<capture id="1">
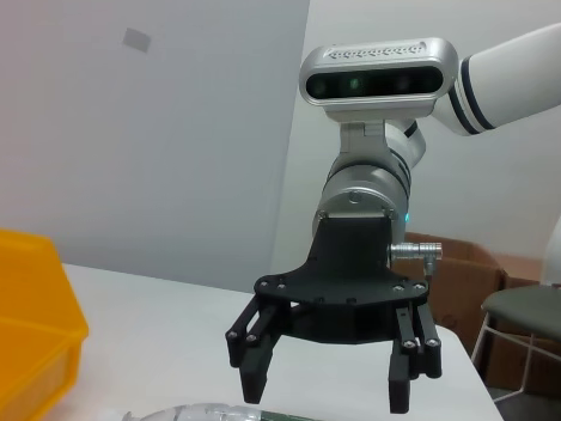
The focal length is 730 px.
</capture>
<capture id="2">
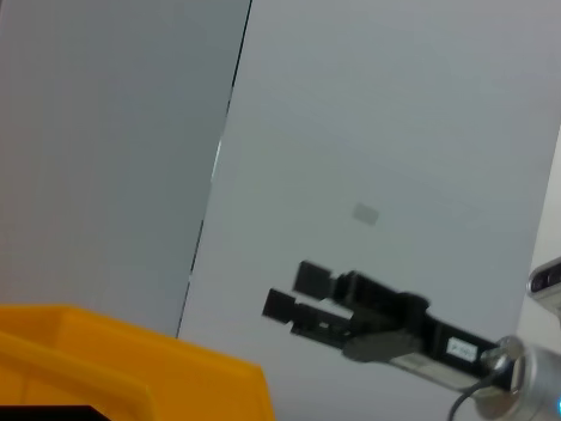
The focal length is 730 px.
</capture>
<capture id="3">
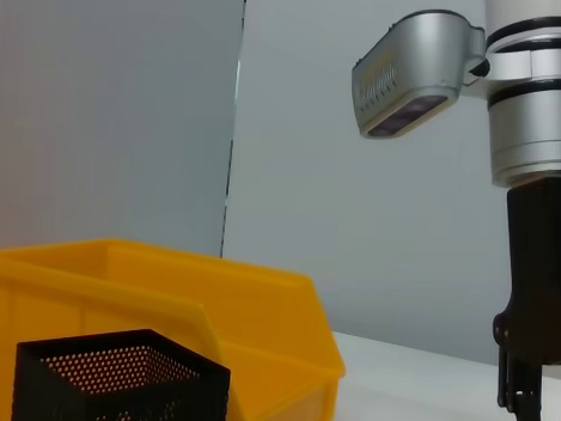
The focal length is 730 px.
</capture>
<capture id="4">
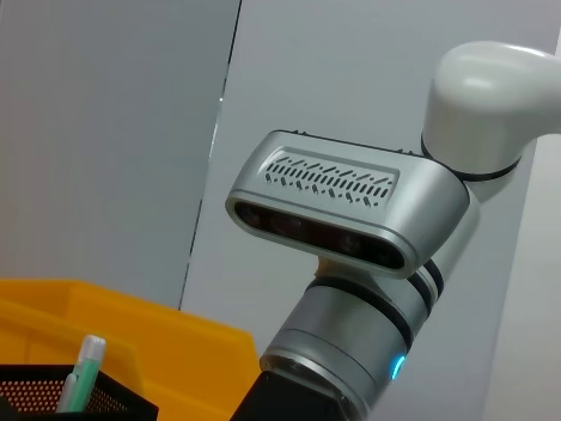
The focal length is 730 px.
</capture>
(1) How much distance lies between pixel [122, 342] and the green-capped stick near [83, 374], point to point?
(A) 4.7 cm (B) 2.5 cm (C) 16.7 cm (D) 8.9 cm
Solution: (A)
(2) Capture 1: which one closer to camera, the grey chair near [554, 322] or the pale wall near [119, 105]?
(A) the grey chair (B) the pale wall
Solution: (B)
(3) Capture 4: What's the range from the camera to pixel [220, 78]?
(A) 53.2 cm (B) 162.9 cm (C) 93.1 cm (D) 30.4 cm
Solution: (C)
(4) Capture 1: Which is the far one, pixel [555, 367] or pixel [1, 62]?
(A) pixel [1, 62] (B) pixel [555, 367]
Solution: (B)
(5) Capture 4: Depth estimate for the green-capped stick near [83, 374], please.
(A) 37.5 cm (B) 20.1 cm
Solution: (A)
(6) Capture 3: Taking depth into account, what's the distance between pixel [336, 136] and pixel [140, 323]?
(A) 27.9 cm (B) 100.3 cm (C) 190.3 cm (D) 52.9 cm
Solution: (D)
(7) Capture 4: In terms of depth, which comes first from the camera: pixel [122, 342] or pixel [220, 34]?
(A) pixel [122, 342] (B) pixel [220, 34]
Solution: (A)
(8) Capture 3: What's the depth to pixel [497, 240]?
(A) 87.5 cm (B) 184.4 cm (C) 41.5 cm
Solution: (A)
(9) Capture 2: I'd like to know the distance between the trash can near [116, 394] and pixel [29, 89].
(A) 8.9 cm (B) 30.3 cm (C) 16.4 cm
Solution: (B)
